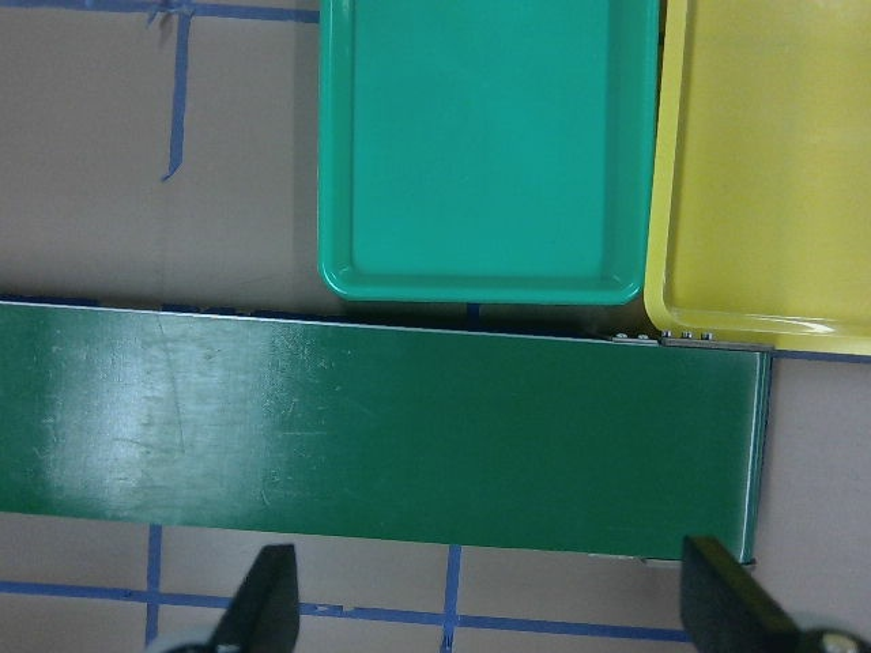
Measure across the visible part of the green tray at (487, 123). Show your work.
Physical span ≈ 24.9 cm
Opposite edges: (321, 147), (653, 152)
Apparent span = sqrt((653 - 321)^2 + (152 - 147)^2) = 332 px
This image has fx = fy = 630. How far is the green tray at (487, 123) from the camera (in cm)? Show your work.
Depth = focal length * physical span / apparent span = 630 * 24.9 / 332 = 47.2 cm
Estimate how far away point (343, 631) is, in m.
0.52
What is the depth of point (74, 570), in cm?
52.4
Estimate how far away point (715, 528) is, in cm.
44.5
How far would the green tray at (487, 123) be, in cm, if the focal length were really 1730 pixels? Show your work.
Depth = focal length * physical span / apparent span = 1730 * 24.9 / 332 = 129.8 cm
